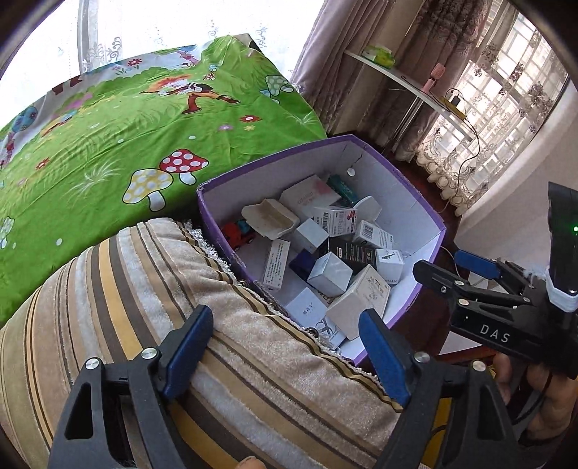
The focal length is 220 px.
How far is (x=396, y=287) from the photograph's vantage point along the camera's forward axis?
1.022ft

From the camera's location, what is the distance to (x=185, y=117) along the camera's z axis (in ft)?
0.953

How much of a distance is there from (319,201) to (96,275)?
0.321m

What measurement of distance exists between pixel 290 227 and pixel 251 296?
208 millimetres

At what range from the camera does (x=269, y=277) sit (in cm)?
27.8

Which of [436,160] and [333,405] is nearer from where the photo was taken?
[333,405]

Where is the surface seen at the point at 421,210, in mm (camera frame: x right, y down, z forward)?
(235, -68, 328)

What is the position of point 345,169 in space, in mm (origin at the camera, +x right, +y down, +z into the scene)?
(120, -159, 409)

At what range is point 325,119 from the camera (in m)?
1.074

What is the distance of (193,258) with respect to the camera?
139 millimetres

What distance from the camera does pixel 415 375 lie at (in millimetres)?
60

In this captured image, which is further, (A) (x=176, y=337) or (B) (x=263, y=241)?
(B) (x=263, y=241)

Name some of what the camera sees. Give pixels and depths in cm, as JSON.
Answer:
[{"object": "red toy car", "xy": [238, 235], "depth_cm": 30.0}, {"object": "green cartoon bedspread", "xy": [126, 126], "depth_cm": 25.6}, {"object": "purple cardboard box", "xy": [274, 160], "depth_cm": 27.7}, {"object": "white plastic holder", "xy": [271, 216], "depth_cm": 32.9}, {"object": "striped cushion", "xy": [144, 288], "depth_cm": 10.1}]

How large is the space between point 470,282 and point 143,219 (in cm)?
153.5

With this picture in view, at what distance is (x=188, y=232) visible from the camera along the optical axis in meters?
0.193

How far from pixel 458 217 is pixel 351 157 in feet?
4.933

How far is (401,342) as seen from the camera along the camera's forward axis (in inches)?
3.03

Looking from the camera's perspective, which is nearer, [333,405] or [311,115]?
[333,405]
